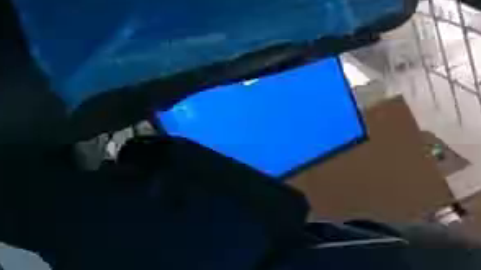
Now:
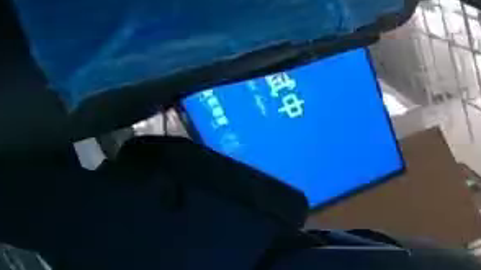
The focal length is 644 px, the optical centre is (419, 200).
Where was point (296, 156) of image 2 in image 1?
[254, 126]
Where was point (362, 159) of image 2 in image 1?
[322, 128]
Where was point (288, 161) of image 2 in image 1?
[245, 132]
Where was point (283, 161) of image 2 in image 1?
[240, 132]
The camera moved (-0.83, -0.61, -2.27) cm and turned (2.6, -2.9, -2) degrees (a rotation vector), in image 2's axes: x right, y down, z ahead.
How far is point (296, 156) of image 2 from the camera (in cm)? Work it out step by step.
Same point in image 1: (254, 126)
Lens distortion: small
Corrected for the turn = (254, 126) rotated by (-2.6, 2.9, 2) degrees = (291, 151)
Disparity in x = 291 − 296 = -5 px, too small to triangulate
Estimated depth ≈ 126.7 cm
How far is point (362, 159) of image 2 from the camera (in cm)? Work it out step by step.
Same point in image 1: (322, 128)
Lens distortion: small
Corrected for the turn = (322, 128) rotated by (-2.6, 2.9, 2) degrees = (357, 155)
Disparity in x = 357 − 362 = -5 px, too small to triangulate
Estimated depth ≈ 131.1 cm
